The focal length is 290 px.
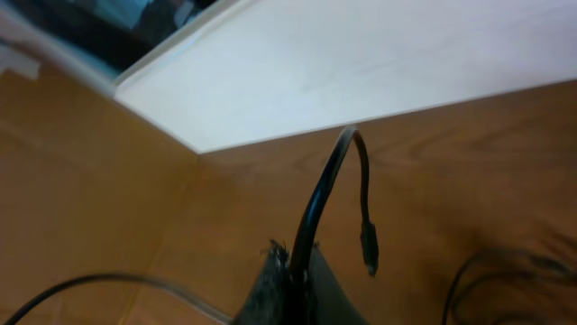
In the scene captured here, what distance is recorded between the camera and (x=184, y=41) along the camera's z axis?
0.62m

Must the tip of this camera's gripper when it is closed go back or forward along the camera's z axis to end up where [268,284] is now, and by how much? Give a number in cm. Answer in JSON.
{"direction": "back", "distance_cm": 2.4}

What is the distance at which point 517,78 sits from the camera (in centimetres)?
47.3

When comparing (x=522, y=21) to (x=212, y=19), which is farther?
(x=212, y=19)

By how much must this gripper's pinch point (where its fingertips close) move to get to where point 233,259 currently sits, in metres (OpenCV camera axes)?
(-0.129, 0.206, 0.621)

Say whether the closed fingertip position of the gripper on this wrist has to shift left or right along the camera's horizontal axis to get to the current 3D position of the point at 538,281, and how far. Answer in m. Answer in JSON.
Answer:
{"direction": "right", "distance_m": 0.319}

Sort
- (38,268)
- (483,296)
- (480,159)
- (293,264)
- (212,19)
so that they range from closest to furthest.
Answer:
(293,264) < (483,296) < (480,159) < (212,19) < (38,268)

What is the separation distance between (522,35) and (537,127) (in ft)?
0.47

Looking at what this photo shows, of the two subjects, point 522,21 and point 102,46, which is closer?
point 522,21

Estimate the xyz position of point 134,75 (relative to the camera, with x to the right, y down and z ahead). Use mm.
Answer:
(-410, -233, 789)

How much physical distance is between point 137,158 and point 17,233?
1.151ft

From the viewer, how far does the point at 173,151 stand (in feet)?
3.46

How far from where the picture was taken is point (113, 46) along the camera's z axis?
82.7 centimetres

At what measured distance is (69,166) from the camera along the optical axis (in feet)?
2.67

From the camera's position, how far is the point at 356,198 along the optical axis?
1.931 ft

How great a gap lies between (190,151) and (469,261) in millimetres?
944

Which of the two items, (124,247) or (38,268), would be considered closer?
(38,268)

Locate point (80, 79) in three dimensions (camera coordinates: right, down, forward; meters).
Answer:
(-0.609, -0.241, 0.860)

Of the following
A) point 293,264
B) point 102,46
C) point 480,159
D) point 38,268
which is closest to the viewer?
point 293,264

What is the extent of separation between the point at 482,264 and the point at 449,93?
29.8 cm

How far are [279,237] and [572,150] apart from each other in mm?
524

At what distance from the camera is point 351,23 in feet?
1.54

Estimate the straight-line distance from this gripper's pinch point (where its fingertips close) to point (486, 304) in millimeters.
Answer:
423

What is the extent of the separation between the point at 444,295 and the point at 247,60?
544 mm

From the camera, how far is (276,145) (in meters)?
0.84

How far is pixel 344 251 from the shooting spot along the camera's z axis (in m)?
0.55

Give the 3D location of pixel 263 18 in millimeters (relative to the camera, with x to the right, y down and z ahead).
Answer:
(-39, -250, 511)
